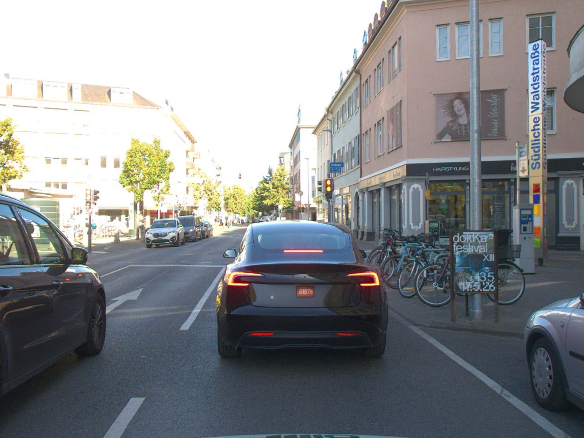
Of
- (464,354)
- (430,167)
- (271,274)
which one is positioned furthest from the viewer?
(430,167)

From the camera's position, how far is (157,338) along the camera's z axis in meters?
7.44

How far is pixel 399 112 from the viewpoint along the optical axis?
29.0 metres

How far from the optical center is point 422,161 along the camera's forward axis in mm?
27246

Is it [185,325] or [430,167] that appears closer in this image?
[185,325]

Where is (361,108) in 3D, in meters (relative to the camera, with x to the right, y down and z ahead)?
(4.63, -7.09, 39.61)

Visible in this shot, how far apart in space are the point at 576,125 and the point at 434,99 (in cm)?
605

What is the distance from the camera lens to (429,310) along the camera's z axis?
31.7 ft

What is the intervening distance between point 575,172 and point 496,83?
498 centimetres

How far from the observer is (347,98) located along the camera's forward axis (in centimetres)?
4550

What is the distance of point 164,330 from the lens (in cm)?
806

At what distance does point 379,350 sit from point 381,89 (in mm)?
29583

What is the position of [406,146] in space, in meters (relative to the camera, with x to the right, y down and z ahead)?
(5.37, -3.27, 27.78)

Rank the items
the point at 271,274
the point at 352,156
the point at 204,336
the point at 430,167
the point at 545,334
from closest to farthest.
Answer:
the point at 545,334 → the point at 271,274 → the point at 204,336 → the point at 430,167 → the point at 352,156

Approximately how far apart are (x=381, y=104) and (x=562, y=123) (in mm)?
10470

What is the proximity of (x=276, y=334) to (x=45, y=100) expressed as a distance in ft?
265

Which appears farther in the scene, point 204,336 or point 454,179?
point 454,179

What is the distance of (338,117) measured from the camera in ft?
168

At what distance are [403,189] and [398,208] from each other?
8.61ft

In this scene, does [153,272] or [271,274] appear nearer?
[271,274]

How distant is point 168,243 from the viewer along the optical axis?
109ft

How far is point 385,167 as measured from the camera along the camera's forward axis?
32.5 m

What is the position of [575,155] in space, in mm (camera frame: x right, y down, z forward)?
(12091, -2574, 25311)
